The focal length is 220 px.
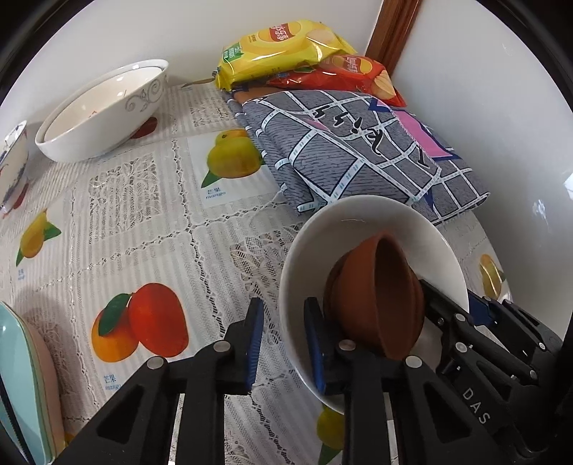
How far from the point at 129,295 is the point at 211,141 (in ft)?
0.54

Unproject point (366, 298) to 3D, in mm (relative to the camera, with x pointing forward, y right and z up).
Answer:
(84, 34, -20)

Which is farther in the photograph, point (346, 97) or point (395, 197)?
point (346, 97)

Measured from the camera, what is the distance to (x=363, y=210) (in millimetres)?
121

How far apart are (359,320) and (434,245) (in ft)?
0.27

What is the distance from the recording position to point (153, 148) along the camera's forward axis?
0.607ft

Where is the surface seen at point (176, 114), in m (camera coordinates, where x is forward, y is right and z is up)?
(0.221, -0.138, 0.174)

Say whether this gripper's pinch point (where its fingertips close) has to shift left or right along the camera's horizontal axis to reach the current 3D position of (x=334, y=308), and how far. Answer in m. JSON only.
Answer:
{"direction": "right", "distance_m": 0.024}

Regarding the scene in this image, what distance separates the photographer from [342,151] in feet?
0.45

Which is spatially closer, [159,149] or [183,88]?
[159,149]

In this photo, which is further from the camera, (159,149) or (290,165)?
(159,149)

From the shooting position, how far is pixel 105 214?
0.15 meters

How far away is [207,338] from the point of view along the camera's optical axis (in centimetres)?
12.8

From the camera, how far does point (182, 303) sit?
5.31 inches

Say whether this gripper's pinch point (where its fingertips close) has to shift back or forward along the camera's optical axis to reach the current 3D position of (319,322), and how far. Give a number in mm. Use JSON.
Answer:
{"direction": "back", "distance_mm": 40}

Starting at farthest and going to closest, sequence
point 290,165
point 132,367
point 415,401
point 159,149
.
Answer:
point 159,149 → point 290,165 → point 132,367 → point 415,401

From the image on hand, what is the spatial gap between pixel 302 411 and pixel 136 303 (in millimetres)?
136

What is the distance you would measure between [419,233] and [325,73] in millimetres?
263

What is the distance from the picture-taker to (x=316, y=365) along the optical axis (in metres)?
0.07

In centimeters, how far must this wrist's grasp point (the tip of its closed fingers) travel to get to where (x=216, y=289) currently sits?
4.7

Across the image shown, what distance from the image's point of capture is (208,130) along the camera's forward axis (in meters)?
0.21

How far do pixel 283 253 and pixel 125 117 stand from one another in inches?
8.06

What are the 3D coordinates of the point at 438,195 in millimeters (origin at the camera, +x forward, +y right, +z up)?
(196, 172, 59)

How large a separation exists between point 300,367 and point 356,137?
20.5 centimetres

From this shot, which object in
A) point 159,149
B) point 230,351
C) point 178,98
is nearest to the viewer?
point 230,351

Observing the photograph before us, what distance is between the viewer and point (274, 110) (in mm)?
162

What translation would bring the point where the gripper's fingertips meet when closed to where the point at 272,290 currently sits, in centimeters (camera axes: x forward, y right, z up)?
(1.9, -0.7, 0.6)
